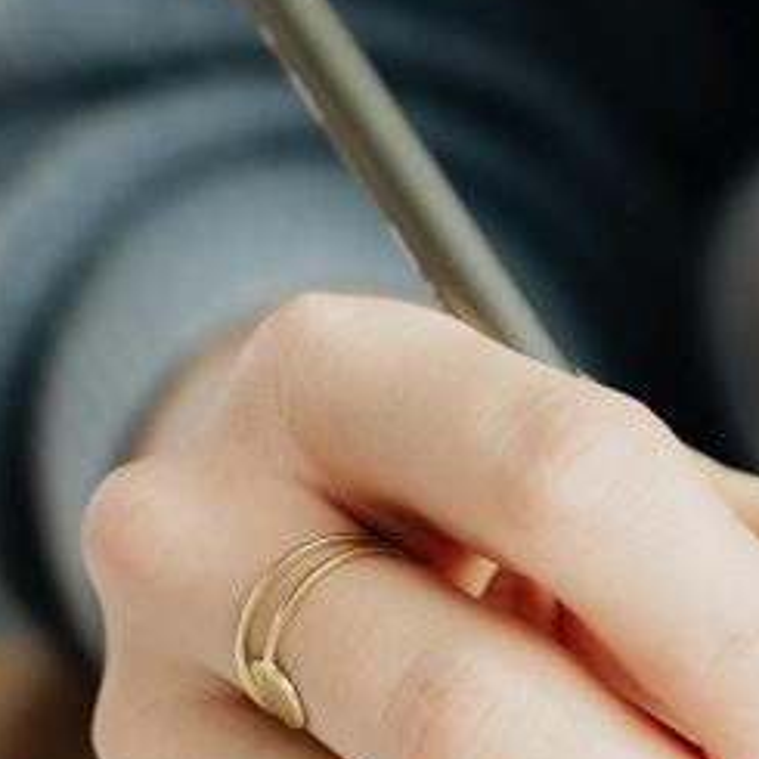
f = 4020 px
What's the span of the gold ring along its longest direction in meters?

0.017 m

